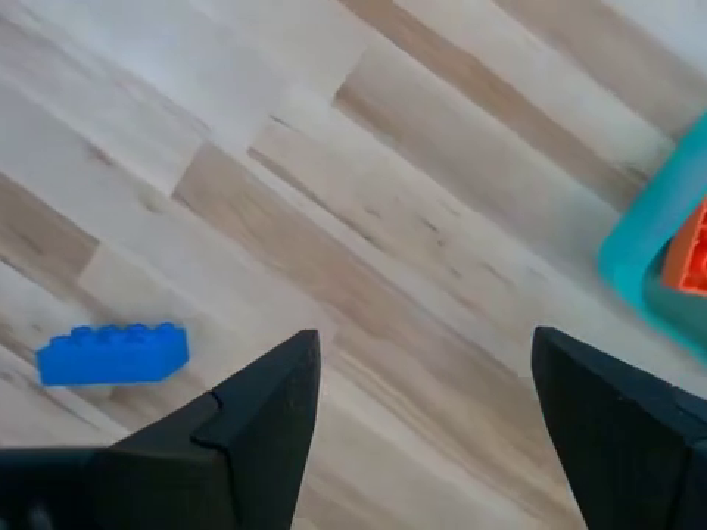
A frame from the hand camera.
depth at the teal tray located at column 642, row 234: 0.21 m
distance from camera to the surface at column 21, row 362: 0.29 m
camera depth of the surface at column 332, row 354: 0.27 m
